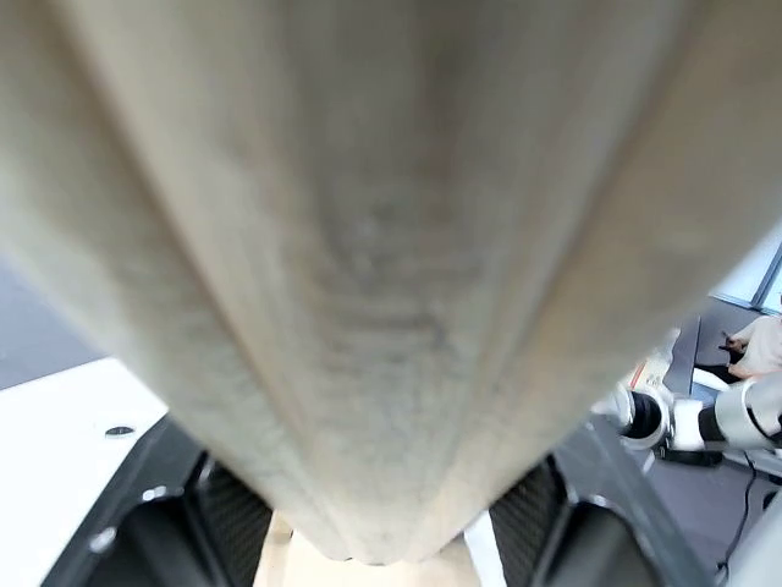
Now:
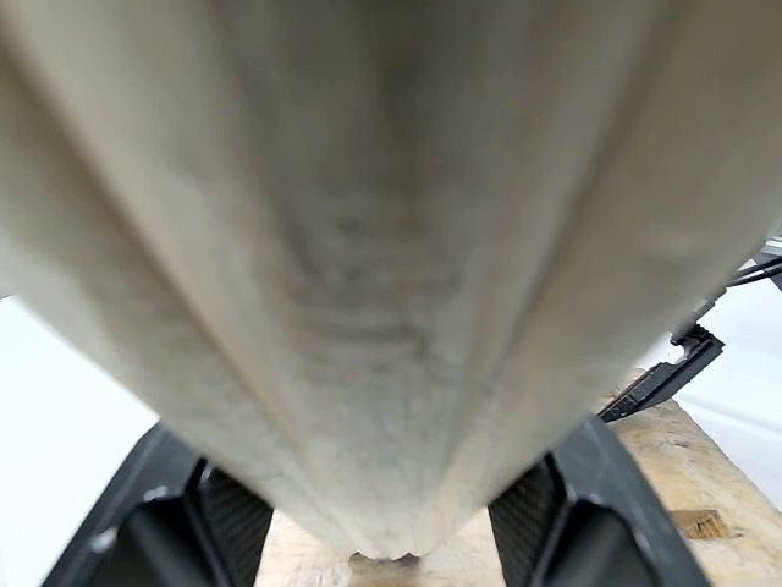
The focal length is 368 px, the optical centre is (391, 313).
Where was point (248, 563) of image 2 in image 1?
on the gripper
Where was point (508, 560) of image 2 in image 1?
on the gripper
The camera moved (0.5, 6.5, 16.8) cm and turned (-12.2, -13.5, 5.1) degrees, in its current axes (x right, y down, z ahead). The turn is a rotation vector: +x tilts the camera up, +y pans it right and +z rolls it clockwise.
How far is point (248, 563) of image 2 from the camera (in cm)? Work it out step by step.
In image 1: it moves with the camera, so can't triangulate
Depth ≈ 6.7 cm
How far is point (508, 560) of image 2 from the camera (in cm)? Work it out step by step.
In image 1: it moves with the camera, so can't triangulate
Depth ≈ 6.8 cm
